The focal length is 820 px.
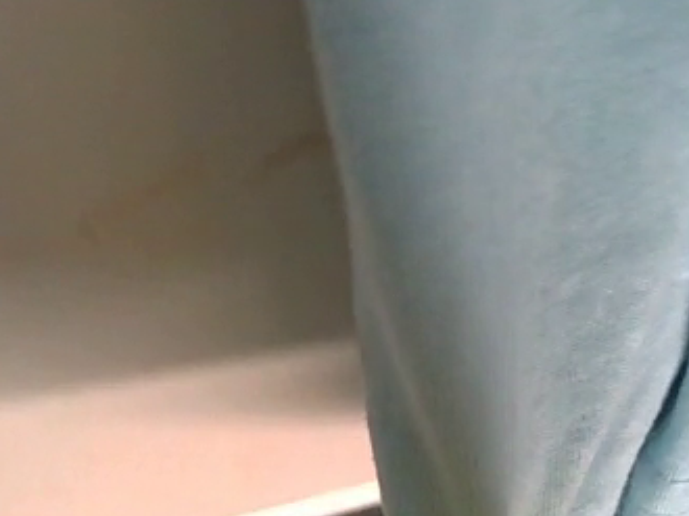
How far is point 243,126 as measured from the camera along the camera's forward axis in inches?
3.56

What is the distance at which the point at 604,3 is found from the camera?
0.090m

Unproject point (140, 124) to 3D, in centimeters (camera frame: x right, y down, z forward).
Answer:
(-2.0, -1.3, 8.6)

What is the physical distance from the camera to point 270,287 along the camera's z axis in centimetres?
10.5

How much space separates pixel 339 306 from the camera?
0.111 metres

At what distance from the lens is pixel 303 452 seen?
0.416ft

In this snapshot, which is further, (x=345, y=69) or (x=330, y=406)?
(x=330, y=406)

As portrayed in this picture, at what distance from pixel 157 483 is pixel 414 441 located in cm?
4.4

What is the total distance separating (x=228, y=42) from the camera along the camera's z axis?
0.085 m

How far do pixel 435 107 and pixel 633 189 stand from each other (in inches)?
1.29

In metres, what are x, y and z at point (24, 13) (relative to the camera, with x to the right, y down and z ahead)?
(-0.027, -0.021, 0.077)

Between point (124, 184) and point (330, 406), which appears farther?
point (330, 406)

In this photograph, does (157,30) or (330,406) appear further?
(330,406)

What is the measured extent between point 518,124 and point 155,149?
0.129 ft

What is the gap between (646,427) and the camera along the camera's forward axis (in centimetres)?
12.9

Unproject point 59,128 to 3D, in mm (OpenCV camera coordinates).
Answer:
(-27, -12, 84)

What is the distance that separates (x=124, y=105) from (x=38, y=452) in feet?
0.159

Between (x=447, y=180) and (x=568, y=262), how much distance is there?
0.024m

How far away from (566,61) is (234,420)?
0.214ft

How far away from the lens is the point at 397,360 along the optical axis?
0.313 ft

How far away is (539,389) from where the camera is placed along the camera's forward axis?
11.3 centimetres
